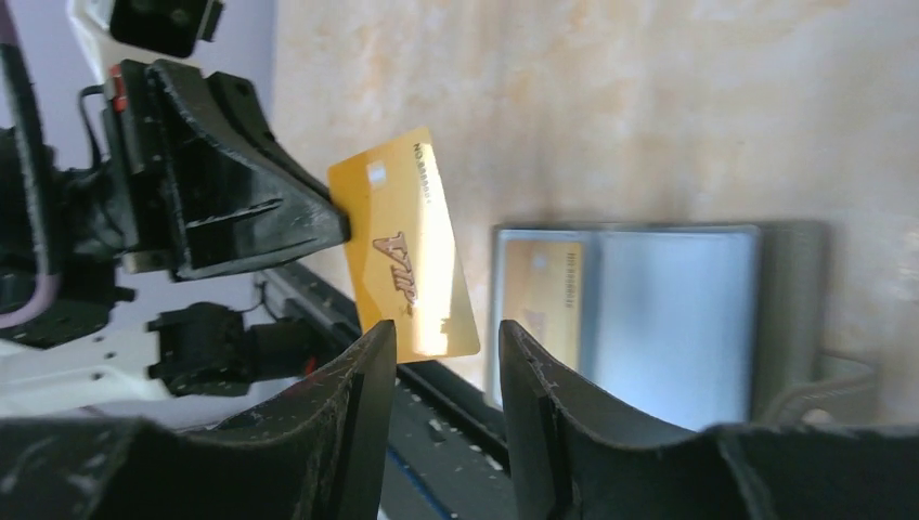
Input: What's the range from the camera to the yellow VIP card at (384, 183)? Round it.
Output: roughly 18 centimeters
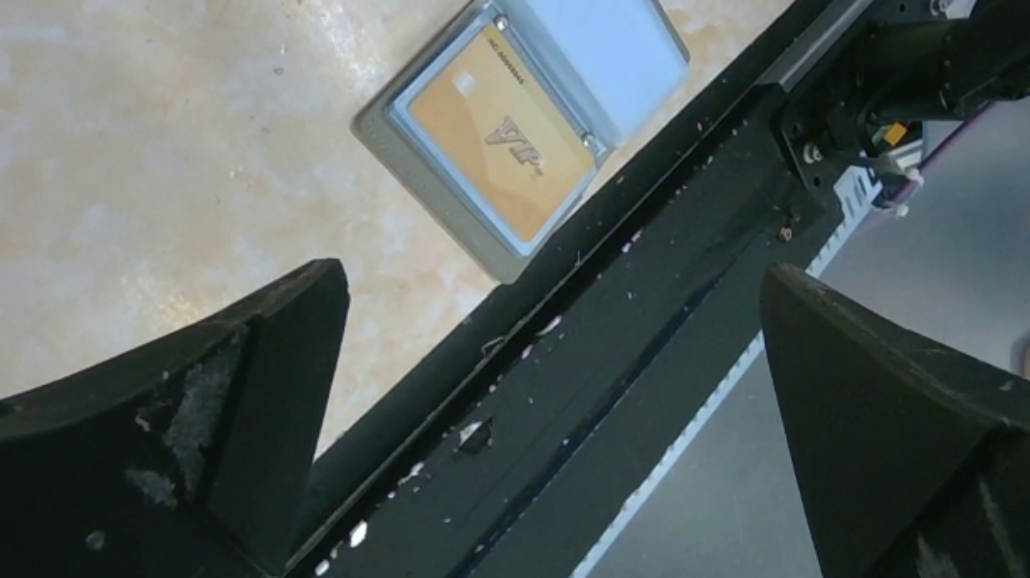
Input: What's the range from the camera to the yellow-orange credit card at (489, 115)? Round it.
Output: roughly 31 centimeters
